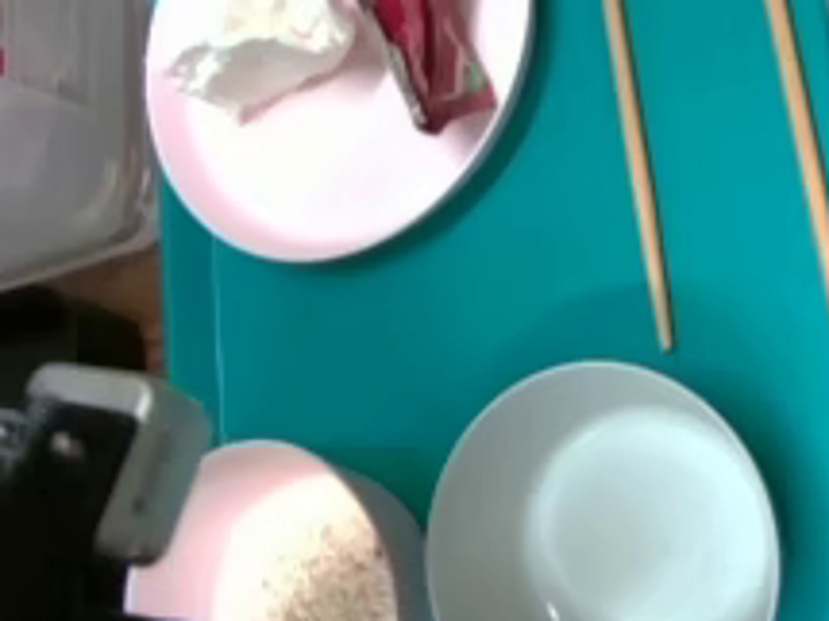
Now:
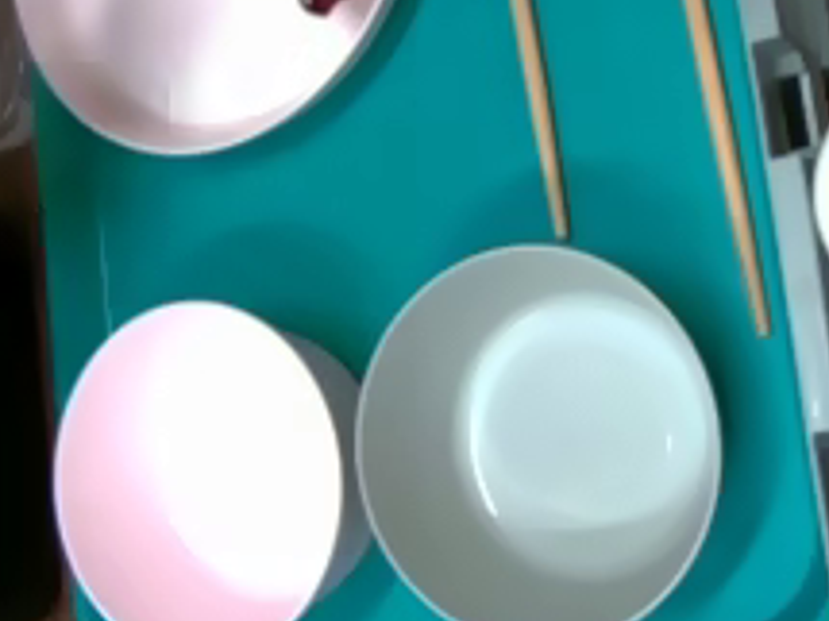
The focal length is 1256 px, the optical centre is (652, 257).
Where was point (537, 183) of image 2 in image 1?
[643, 299]
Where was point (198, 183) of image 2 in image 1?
[312, 289]
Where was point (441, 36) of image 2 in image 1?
[551, 156]
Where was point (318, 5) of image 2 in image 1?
[430, 124]
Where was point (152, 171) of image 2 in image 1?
[269, 277]
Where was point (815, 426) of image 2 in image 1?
out of view
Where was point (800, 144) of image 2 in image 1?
out of view
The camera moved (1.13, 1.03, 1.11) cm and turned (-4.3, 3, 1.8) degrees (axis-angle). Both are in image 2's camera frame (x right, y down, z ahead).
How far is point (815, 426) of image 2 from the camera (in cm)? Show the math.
Same point in image 1: out of view, so can't triangulate
Depth ≈ 29.2 cm
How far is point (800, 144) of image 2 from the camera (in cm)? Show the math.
Same point in image 1: out of view, so can't triangulate
Depth ≈ 31.0 cm
